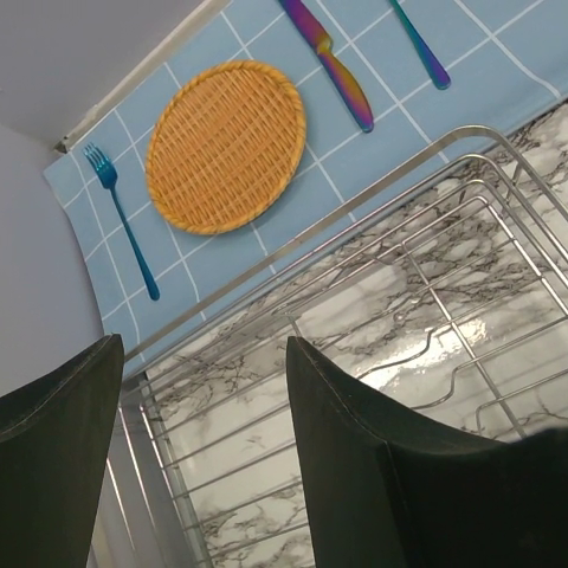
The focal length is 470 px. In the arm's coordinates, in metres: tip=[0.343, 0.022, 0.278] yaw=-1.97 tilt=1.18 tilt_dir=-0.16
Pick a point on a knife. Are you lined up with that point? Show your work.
Knife: pixel (310, 28)
Going straight down, the gripper lands at: (378, 381)
Error right in the image ~ -0.032 m
Error up in the image ~ 0.336 m
Image right, in the arm's axes = (cos(yaw), sin(yaw)) = (cos(-1.97), sin(-1.97)) = (-0.389, -0.921)
Image up, in the arm's axes = (-sin(yaw), cos(yaw)) = (0.921, -0.389)
Move = error right * image right + error up * image up = -0.032 * (-0.389, -0.921) + 0.336 * (0.921, -0.389) = (0.322, -0.101) m
Goal = tip + move = (0.343, 0.022) + (0.322, -0.101) = (0.665, -0.079) m
Distance to move = sqrt(0.322**2 + (-0.101)**2) = 0.337 m
Lined up (within 0.02 m)? 0.337 >= 0.02, so no
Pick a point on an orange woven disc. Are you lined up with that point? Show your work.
Orange woven disc: pixel (226, 144)
Going straight down, the gripper lands at: (378, 381)
Error right in the image ~ -0.126 m
Error up in the image ~ 0.237 m
Image right, in the arm's axes = (cos(yaw), sin(yaw)) = (cos(-1.97), sin(-1.97)) = (-0.389, -0.921)
Image up, in the arm's axes = (-sin(yaw), cos(yaw)) = (0.921, -0.389)
Move = error right * image right + error up * image up = -0.126 * (-0.389, -0.921) + 0.237 * (0.921, -0.389) = (0.267, 0.024) m
Goal = tip + move = (0.343, 0.022) + (0.267, 0.024) = (0.610, 0.046) m
Distance to move = sqrt(0.267**2 + 0.024**2) = 0.268 m
Lined up (within 0.02 m)? 0.268 >= 0.02, so no
